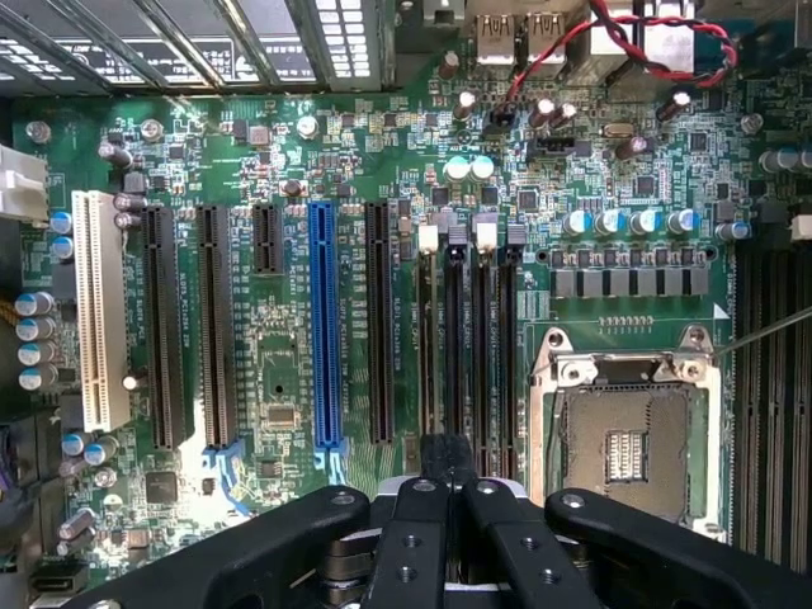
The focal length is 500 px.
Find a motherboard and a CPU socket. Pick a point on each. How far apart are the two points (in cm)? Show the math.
Motherboard: at (281, 381), depth ≈ 19.5 cm
CPU socket: at (628, 444), depth ≈ 19.8 cm
Difference across the image ≈ 14.0 cm
Depth difference = 19.8 − 19.5 = 0.3 cm
Distance = √(difference across the image² + depth difference²) = √(14.0² + 0.3²) = 14.0 cm
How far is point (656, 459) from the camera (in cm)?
19.8
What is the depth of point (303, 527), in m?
0.094
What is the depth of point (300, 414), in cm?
19.6
